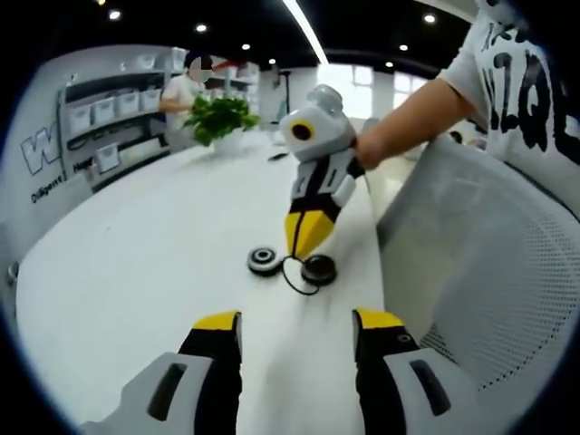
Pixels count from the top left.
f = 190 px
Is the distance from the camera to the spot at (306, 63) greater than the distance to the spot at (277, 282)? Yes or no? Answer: yes
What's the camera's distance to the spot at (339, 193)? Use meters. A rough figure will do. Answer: 0.18 meters
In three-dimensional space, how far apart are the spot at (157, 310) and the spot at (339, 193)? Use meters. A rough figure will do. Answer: 0.25 meters
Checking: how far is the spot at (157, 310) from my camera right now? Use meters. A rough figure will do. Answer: 0.17 meters
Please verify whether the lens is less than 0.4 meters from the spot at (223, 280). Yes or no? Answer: yes
